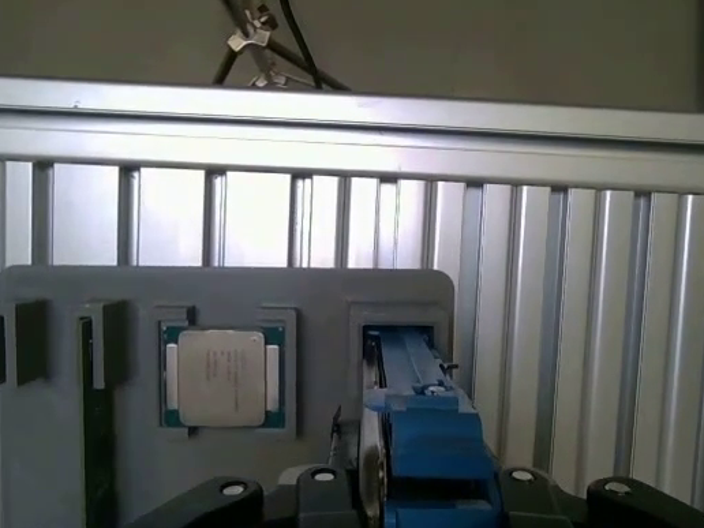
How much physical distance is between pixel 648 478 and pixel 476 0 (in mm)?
1046

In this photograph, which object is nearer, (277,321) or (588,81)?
(277,321)

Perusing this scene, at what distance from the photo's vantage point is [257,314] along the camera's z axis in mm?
242

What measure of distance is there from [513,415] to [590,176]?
0.398 ft

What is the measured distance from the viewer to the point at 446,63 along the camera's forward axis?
108.0 cm

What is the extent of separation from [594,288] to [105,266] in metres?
0.229

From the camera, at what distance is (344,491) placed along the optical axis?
0.351ft

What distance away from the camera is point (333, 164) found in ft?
0.834

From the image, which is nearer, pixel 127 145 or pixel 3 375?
pixel 3 375

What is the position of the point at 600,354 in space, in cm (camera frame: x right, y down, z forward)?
(12.1, 4.4, 25.8)

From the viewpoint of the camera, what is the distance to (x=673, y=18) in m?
1.095

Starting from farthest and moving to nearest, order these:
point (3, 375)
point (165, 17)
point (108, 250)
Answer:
point (165, 17)
point (108, 250)
point (3, 375)

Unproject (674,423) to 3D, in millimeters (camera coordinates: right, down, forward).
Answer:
(159, 79, 259)

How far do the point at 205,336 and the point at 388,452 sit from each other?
135 millimetres

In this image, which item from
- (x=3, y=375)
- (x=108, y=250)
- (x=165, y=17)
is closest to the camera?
(x=3, y=375)

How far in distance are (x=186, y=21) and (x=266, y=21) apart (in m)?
0.398

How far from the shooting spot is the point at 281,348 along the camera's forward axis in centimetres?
23.8

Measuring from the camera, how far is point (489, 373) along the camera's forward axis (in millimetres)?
257

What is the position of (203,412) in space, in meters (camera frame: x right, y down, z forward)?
(-0.064, 0.065, 0.233)

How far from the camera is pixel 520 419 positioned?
257 mm

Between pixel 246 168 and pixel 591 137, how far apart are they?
0.166 meters

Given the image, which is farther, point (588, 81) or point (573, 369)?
point (588, 81)

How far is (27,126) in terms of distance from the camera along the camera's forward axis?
0.832 ft
